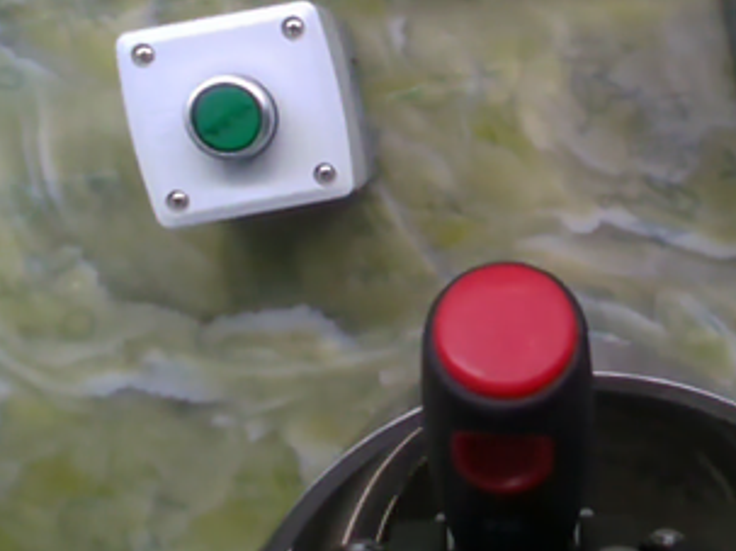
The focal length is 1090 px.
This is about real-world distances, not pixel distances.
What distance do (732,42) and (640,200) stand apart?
76 mm

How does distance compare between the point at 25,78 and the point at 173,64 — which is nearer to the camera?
the point at 173,64

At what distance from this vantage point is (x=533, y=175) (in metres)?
0.46

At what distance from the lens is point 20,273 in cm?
48.8

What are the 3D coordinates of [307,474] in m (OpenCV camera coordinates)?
(-0.026, 0.086, 0.490)

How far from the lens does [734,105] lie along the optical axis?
1.443 ft

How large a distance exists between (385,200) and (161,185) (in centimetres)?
10.1

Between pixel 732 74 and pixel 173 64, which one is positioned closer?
pixel 173 64

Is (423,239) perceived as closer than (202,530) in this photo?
Yes

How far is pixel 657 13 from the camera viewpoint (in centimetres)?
43.8

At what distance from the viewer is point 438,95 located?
1.492ft

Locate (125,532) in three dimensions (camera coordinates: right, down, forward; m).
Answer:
(-0.103, 0.111, 0.503)

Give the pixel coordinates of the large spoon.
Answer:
(504, 345)

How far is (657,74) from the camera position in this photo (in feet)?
1.45

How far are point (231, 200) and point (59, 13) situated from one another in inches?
5.11

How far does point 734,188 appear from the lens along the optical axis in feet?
1.46

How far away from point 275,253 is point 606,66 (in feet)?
0.52

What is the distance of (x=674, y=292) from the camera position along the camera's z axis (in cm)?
45.6
